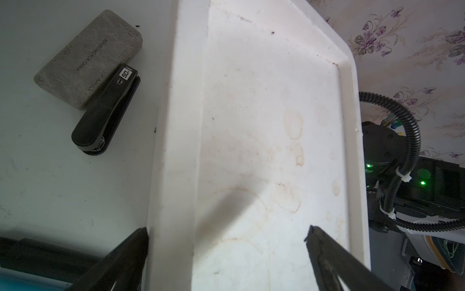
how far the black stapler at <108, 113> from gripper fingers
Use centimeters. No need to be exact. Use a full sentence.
The black stapler at <108, 113> is located 25 cm from the end effector's fingertips.

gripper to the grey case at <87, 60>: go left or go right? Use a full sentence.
To reach the grey case at <87, 60>, the hand has to go left.

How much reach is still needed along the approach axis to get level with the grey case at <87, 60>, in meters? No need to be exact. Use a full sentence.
To be level with the grey case at <87, 60>, the gripper must still advance 0.22 m.

